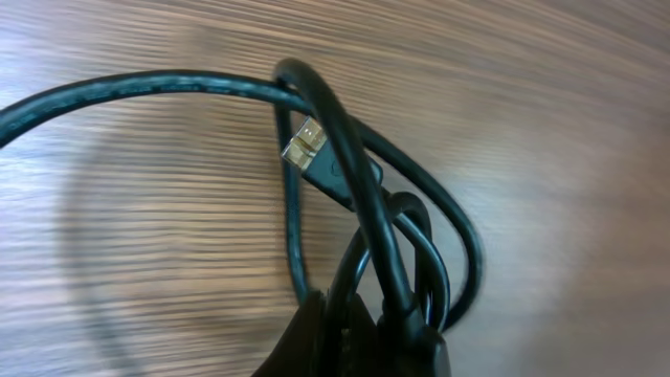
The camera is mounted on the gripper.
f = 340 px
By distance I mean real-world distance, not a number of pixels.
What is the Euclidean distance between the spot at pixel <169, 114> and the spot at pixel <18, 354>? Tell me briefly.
Roughly 3.4 inches in a straight line.
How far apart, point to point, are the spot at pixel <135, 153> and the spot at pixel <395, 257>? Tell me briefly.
Roughly 3.6 inches in a straight line.
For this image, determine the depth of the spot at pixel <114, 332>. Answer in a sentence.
It's roughly 4.4 inches from the lens.
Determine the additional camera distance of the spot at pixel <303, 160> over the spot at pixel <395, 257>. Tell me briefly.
About 0.8 inches further away.
